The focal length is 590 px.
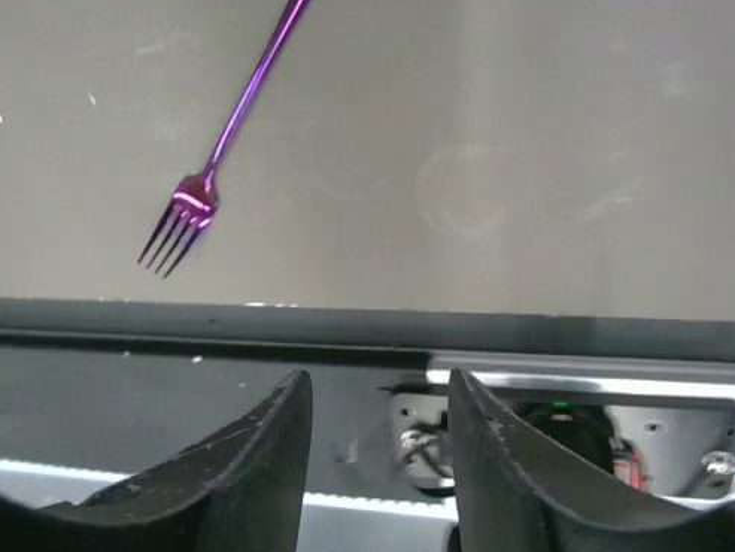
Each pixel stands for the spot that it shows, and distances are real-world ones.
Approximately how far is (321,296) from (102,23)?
6.79 inches

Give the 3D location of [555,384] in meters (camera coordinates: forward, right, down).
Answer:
(0.321, 0.106, 0.061)

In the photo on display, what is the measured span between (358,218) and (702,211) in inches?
6.46

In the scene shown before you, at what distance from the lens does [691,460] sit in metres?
0.320

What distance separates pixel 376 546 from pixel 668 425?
24.1cm

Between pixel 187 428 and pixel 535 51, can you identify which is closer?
pixel 535 51

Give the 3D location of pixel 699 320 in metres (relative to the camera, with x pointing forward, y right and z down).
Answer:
(0.288, 0.170, 0.022)

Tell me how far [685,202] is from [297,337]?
225mm

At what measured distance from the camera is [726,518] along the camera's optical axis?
3.2 cm

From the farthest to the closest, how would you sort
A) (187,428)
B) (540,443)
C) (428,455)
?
(187,428) → (428,455) → (540,443)

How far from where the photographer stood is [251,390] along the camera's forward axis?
0.384m

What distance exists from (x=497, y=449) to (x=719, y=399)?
27.5cm

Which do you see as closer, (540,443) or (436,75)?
(540,443)

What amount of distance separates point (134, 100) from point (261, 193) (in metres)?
0.077

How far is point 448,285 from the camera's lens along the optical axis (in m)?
0.312

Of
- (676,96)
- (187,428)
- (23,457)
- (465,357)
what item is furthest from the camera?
(23,457)

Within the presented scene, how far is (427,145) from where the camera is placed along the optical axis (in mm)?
278

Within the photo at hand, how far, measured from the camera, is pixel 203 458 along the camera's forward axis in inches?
3.42

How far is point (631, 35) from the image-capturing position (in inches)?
9.22

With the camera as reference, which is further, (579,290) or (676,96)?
(579,290)

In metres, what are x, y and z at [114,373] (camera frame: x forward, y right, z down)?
(0.407, -0.175, 0.068)

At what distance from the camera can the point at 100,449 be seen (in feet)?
1.479

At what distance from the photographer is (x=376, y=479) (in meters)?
0.391
